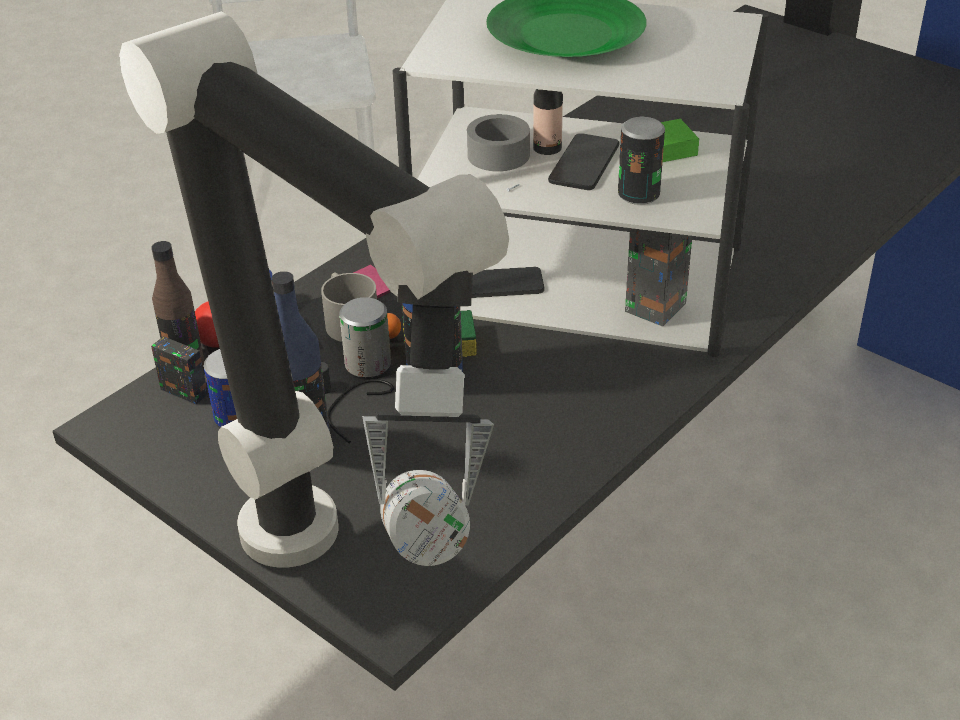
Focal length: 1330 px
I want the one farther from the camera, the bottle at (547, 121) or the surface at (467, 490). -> I think the bottle at (547, 121).
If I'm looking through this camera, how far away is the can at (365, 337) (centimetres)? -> 205 centimeters.
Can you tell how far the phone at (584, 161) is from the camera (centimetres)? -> Depth: 216 centimeters.
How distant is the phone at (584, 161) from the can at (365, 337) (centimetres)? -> Close to 46 centimeters.
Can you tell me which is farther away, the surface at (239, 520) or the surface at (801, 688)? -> The surface at (801, 688) is deeper.
